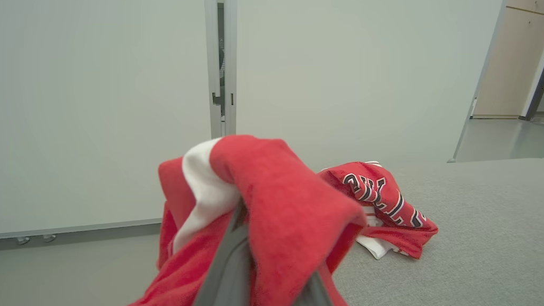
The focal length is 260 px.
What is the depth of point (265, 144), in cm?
9.9
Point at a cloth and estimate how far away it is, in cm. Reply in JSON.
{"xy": [400, 230], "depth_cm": 33.2}
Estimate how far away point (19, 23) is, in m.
0.619
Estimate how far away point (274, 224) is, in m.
0.072
